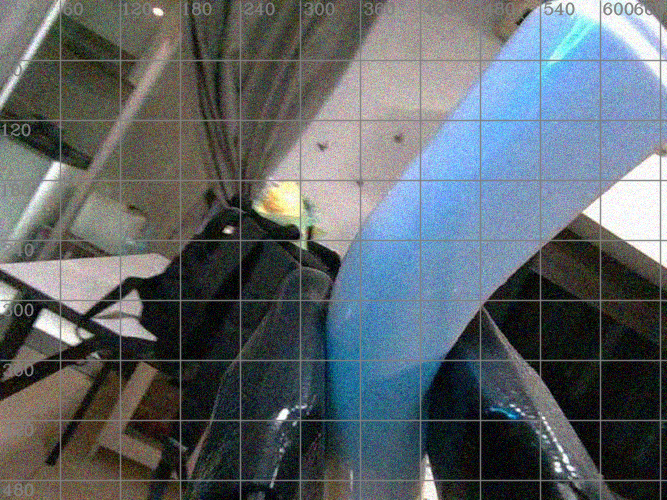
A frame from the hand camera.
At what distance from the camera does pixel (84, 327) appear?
61.7 centimeters.
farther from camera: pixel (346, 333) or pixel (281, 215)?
Pixel (281, 215).
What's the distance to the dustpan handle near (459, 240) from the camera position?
6.0 centimeters.
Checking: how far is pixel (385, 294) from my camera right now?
6.4 centimeters.
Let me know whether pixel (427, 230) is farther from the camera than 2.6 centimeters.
Yes.
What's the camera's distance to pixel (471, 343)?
6.5 centimeters.
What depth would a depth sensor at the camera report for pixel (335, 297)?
7.0 centimeters.
